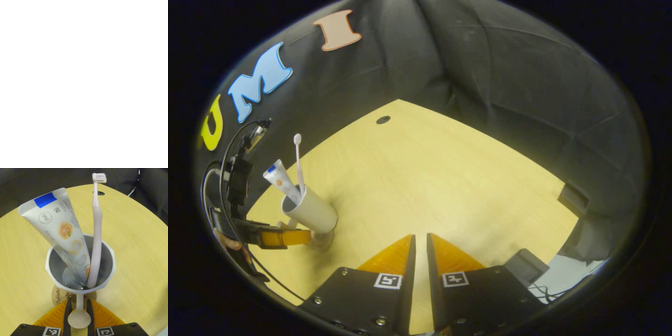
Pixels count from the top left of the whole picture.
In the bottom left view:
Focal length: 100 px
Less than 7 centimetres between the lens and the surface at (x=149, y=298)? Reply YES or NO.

NO

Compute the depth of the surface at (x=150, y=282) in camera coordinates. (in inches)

It's about 7.4 inches away.

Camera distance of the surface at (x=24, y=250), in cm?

Close to 22.6 centimetres.

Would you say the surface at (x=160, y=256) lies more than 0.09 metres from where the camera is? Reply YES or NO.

YES

